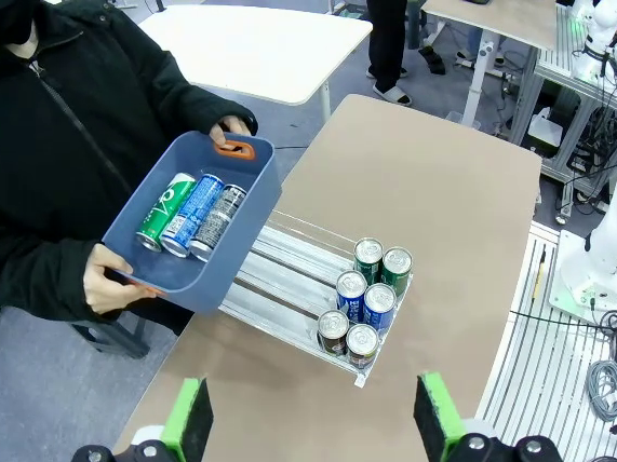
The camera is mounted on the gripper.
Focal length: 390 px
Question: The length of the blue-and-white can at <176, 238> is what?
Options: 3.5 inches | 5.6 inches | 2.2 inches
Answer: 5.6 inches

